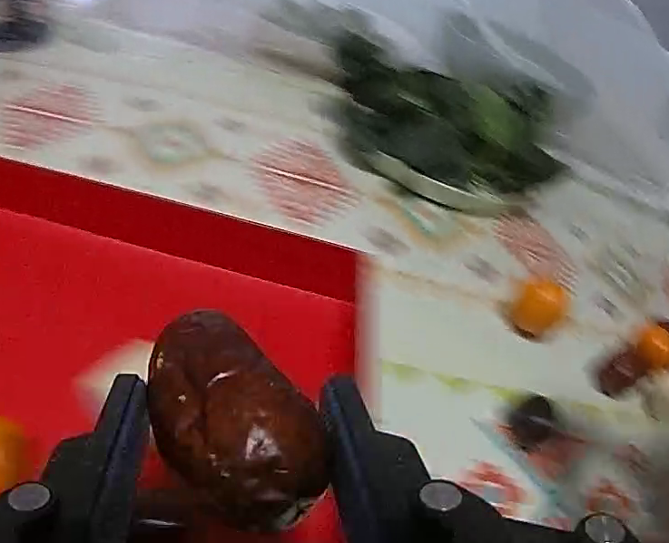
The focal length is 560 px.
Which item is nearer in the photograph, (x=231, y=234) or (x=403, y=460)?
(x=403, y=460)

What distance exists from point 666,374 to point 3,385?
36.5cm

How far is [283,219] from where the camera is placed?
0.335m

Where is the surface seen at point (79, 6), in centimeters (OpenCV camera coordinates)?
(-23.3, -25.2, 44.4)

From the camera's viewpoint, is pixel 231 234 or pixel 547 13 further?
pixel 547 13

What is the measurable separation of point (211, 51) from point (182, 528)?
1.387 ft

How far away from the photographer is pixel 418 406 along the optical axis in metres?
0.264

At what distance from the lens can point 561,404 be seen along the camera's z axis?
0.297m

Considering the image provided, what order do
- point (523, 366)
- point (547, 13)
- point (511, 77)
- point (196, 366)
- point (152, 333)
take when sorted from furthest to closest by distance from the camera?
point (547, 13) → point (511, 77) → point (523, 366) → point (152, 333) → point (196, 366)

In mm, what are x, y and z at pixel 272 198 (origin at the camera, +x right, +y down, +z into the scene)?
(-38, -46, 348)

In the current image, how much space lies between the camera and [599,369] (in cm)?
31.3

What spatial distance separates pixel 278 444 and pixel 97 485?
3.5cm

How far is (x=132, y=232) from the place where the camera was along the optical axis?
268 millimetres

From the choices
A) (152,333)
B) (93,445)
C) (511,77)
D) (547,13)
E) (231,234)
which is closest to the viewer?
(93,445)

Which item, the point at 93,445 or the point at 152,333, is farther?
the point at 152,333

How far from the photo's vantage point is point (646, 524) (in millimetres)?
250

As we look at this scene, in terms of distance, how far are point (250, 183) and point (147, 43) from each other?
206mm

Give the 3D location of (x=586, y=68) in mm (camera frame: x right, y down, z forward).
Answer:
(286, -215, 542)

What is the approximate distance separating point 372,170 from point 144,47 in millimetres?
231

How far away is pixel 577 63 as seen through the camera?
1.790 ft

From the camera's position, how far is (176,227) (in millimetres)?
267

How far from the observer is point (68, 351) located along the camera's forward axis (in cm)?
21.8

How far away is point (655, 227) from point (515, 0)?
28.6 cm
